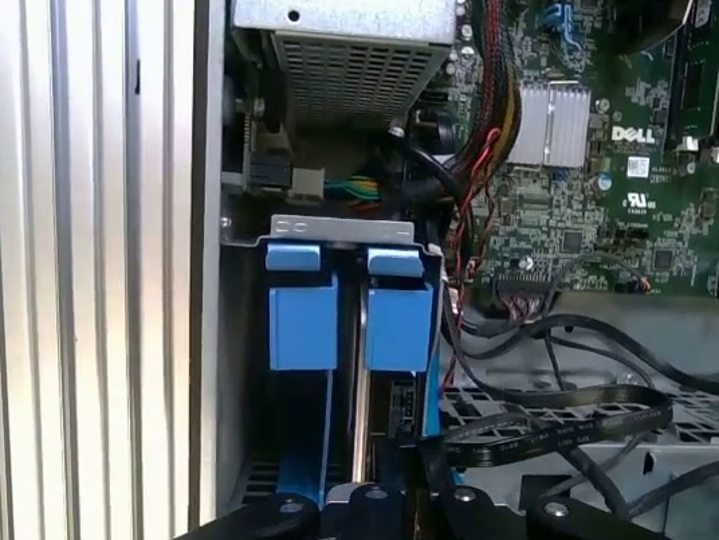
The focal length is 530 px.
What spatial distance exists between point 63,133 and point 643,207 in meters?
0.336

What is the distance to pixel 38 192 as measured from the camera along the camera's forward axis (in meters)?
0.300

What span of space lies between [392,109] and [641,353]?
0.719 feet

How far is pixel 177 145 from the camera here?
1.010ft

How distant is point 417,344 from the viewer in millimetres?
169

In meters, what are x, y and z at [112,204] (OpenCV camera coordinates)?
(-0.141, -0.037, 0.305)

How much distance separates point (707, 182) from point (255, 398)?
0.290 meters

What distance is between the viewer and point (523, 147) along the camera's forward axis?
300mm

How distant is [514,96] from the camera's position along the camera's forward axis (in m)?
0.237

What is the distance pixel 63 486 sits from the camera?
12.27 inches

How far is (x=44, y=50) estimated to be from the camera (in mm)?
297

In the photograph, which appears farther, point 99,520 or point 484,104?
point 99,520

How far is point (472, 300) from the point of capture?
318 mm

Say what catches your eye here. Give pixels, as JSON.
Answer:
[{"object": "flat black ribbon wire", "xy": [565, 434]}]

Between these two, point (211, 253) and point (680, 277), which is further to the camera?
point (680, 277)

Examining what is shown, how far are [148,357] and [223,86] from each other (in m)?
0.211

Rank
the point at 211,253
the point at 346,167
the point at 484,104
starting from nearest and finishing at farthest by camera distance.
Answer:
1. the point at 211,253
2. the point at 484,104
3. the point at 346,167

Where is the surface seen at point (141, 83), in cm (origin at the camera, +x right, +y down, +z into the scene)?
(-12.3, -10.5, 30.4)
